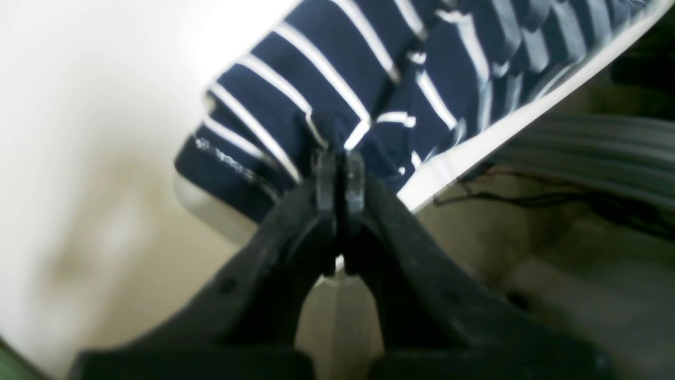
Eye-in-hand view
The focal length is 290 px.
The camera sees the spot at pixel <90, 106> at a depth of 6 inches.
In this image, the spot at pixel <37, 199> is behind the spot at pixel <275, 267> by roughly 3 inches.
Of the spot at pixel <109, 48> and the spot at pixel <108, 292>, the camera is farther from the spot at pixel <108, 292>.
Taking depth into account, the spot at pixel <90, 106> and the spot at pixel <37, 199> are 2 inches apart.
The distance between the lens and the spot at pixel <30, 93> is 5 inches.
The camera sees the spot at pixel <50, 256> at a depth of 6 inches.
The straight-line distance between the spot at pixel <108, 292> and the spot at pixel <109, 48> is 5 inches.
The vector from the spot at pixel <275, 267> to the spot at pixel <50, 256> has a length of 7 inches.
